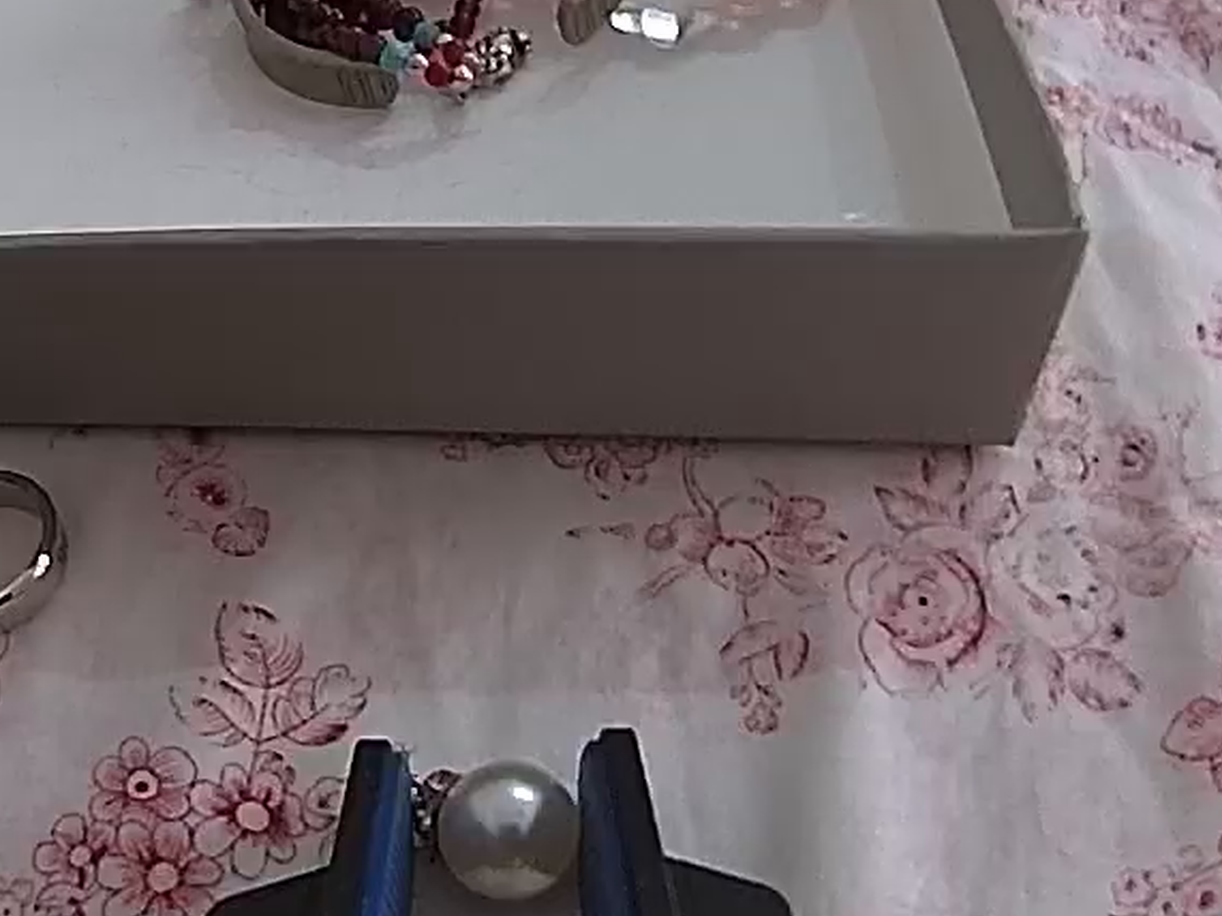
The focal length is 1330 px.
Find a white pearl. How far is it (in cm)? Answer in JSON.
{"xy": [503, 820], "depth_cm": 12.0}
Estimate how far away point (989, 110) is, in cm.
16.1
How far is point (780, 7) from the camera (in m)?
0.216
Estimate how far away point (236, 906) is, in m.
0.090
